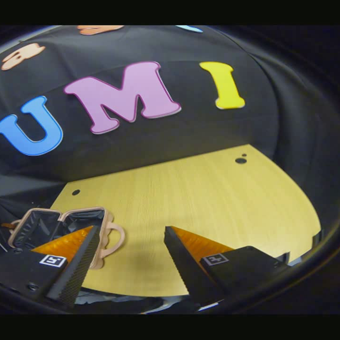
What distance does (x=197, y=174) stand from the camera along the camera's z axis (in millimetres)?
658

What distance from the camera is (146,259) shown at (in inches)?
13.39

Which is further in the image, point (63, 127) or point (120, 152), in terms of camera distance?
point (120, 152)

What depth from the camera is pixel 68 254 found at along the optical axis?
6.4 cm

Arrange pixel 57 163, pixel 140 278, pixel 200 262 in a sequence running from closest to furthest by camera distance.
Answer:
pixel 200 262 → pixel 140 278 → pixel 57 163

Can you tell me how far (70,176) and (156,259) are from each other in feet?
2.282

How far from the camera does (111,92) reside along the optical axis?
42.7 centimetres

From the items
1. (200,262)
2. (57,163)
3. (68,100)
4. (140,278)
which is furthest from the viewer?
(57,163)

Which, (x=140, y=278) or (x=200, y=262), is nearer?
(x=200, y=262)

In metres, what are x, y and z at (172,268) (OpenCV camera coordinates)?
(0.037, 0.303, 0.305)

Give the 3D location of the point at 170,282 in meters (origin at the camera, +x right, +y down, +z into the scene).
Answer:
(0.039, 0.334, 0.263)

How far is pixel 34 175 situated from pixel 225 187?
970 mm

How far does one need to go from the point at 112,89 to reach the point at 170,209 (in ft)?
1.823

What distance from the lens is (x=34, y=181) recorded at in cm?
52.2

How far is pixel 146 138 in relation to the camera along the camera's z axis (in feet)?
2.038

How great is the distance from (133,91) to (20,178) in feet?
2.522

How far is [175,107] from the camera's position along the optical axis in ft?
1.750

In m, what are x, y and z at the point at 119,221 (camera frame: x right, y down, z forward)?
(-0.181, 0.220, 0.484)

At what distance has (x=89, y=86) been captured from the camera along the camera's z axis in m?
0.382

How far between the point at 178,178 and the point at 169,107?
0.355m

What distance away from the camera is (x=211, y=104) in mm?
548

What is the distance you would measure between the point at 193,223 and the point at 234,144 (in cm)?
56.1
